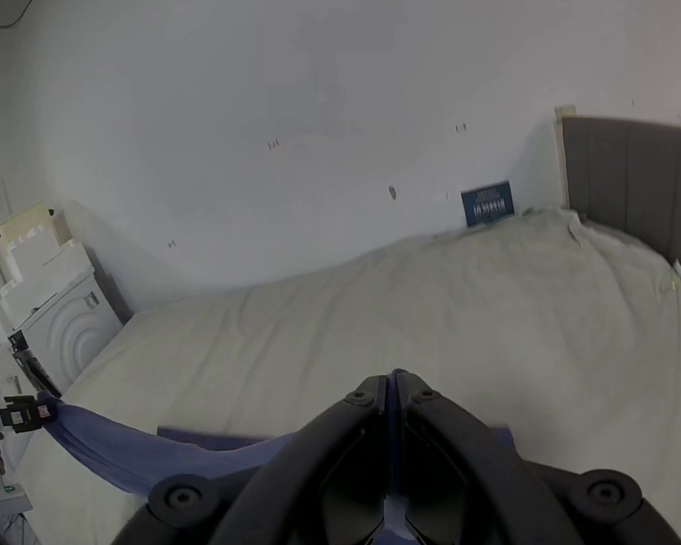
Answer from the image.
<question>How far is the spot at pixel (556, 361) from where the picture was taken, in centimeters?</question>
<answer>Around 34.4 cm.</answer>
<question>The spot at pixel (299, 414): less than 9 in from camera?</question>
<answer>Nope.</answer>
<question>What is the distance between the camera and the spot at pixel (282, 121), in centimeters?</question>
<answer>Around 88.1 cm.</answer>
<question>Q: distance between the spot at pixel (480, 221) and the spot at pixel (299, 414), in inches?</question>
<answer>Around 32.6 in.</answer>
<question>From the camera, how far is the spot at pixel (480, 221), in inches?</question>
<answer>Around 36.2 in.</answer>
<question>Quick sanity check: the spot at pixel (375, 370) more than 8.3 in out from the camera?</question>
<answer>Yep.</answer>
